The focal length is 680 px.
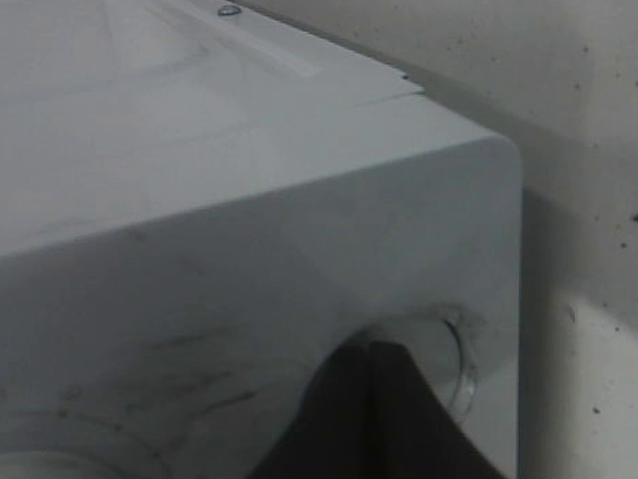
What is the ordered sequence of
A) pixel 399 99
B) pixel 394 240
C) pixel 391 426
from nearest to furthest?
1. pixel 391 426
2. pixel 394 240
3. pixel 399 99

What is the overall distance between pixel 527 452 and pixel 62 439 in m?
0.12

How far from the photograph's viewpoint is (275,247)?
0.345 feet

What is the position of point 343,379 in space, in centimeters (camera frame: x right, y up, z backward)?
(0.4, -2.1, -10.2)

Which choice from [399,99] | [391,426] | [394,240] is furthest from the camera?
[399,99]

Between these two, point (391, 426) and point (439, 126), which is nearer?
point (391, 426)

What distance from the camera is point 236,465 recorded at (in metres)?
0.12

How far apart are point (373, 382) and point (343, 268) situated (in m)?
0.02

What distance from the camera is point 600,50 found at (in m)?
0.12

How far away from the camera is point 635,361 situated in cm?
12.9

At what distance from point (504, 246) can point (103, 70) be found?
113 millimetres

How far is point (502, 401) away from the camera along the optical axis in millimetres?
137

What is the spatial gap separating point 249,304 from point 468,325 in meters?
0.04

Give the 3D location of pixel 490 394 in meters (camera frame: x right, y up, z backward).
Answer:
(0.034, -0.031, -0.135)

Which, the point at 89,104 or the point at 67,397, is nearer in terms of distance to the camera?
the point at 67,397

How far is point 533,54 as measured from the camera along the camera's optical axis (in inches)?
5.34

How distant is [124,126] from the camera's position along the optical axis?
0.13 m

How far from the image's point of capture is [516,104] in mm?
145

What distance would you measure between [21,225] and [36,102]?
64 millimetres

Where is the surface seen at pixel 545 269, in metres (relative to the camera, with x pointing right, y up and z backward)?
(0.050, -0.007, -0.149)

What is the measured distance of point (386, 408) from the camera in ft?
0.31

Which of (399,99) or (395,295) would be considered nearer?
(395,295)

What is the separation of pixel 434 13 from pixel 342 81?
1.35 inches
